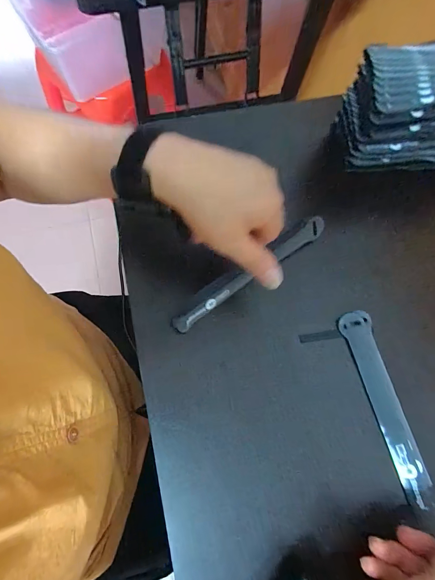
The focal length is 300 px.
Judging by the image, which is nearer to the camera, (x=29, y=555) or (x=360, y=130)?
(x=29, y=555)

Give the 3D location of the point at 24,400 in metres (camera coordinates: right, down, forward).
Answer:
(-0.146, 0.084, 0.209)

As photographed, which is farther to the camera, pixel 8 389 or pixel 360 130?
pixel 360 130

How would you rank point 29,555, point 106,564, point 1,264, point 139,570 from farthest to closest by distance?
point 139,570, point 106,564, point 1,264, point 29,555

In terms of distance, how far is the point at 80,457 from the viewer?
233 millimetres

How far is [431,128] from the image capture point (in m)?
0.35

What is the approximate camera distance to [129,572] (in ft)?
1.23

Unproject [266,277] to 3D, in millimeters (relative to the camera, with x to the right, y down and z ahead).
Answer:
(41, -9, 279)

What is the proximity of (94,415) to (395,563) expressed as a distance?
0.28m

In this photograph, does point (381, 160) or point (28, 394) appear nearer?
point (28, 394)

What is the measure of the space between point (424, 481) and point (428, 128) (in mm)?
352

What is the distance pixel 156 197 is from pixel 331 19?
602mm

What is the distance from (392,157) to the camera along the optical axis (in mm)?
391

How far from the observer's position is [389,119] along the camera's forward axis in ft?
1.08

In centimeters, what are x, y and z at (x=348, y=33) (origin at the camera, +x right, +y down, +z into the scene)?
(23.9, -47.5, 63.5)

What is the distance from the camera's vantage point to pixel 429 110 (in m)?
0.33

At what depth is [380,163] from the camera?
0.40m

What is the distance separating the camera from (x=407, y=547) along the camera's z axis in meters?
0.25

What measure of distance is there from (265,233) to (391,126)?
18.7 centimetres

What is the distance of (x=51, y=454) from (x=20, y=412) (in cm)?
4.2

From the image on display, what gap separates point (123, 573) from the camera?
0.37 metres

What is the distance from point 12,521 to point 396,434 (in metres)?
0.34

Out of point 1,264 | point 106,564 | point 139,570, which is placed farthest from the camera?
point 139,570
